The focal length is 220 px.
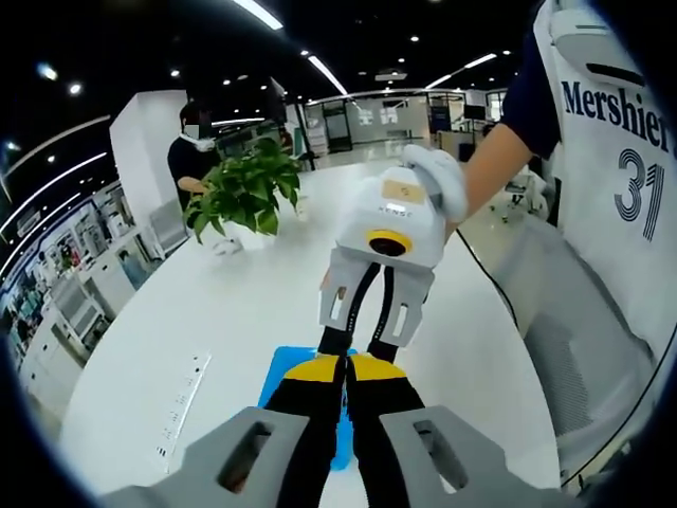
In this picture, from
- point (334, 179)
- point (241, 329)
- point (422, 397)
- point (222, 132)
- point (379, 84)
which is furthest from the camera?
point (379, 84)

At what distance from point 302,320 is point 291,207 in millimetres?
700

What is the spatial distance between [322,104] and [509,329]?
6.90m

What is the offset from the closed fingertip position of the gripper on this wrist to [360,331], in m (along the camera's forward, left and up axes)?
(0.258, -0.026, -0.072)

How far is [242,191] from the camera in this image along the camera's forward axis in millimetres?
517

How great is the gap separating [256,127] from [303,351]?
19.902 feet

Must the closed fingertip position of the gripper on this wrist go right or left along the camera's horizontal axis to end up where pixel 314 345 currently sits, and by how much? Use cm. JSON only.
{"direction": "left", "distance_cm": 5.3}

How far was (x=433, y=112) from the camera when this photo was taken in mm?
5030

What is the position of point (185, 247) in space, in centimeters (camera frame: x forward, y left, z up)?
(88.8, 76.0, 4.5)

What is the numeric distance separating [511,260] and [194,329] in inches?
28.44

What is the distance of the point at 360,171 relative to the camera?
4.661ft

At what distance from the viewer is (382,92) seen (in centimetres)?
500.5

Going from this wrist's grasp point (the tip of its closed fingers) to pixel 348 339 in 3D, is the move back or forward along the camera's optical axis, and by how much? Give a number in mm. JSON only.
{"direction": "forward", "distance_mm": 47}

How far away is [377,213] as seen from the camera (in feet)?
0.41

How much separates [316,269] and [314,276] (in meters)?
0.03

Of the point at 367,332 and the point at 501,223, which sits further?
the point at 501,223

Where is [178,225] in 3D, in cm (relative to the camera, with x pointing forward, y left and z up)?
(200.1, 184.9, 34.2)

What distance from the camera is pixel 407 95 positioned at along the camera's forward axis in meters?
4.92

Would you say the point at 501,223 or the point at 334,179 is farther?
the point at 501,223

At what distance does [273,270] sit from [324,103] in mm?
6581

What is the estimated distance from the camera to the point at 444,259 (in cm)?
49.5

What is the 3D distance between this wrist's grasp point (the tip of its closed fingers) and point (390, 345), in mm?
51

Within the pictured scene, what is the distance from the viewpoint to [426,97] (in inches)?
190.78

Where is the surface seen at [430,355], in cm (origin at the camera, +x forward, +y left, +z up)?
(30.6, -13.4, -15.3)

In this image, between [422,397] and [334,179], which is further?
[334,179]

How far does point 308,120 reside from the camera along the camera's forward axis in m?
5.70

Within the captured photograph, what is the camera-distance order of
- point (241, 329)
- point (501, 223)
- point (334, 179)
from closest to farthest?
point (241, 329), point (334, 179), point (501, 223)
